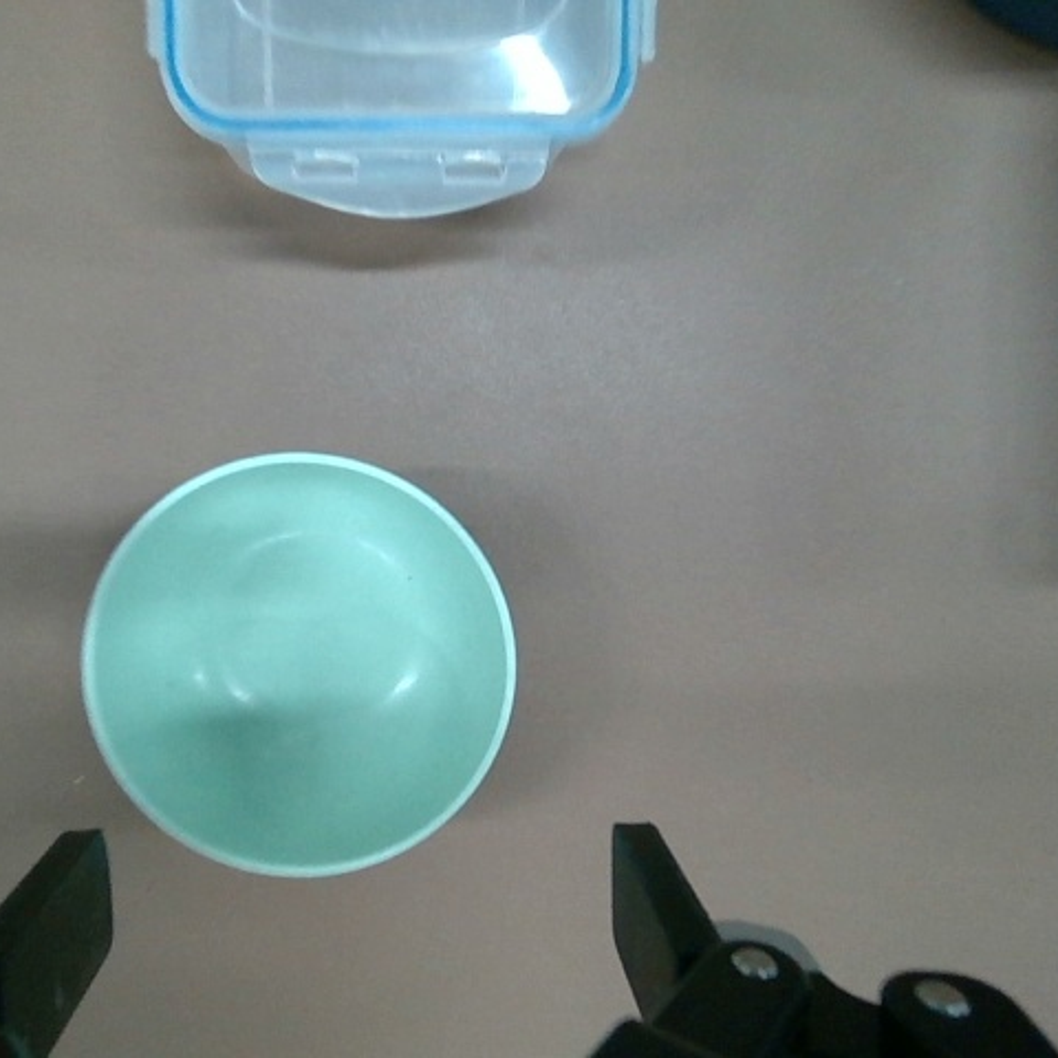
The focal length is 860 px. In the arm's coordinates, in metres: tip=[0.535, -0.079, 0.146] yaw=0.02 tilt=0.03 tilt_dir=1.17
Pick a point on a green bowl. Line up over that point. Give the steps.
Green bowl: at (303, 640)
Going straight down, the gripper lands at: (378, 664)
Error right in the picture ≈ -0.027 m
Error up in the picture ≈ 0.009 m
Picture right, in the arm's axes = (cos(yaw), sin(yaw)) = (cos(0.02), sin(0.02)) = (1.000, 0.020)
Picture up, in the arm's axes = (-sin(yaw), cos(yaw)) = (-0.020, 1.000)
Move = error right × picture right + error up × picture up = -0.027 × (1.000, 0.020) + 0.009 × (-0.020, 1.000) = (-0.027, 0.008) m
New position = tip + move = (0.535, -0.079) + (-0.027, 0.008) = (0.508, -0.071) m
Length of the move = √((-0.027)² + 0.008²) = 0.028 m
Already lined up (within 0.02 m)? 0.028 ≥ 0.02, so no
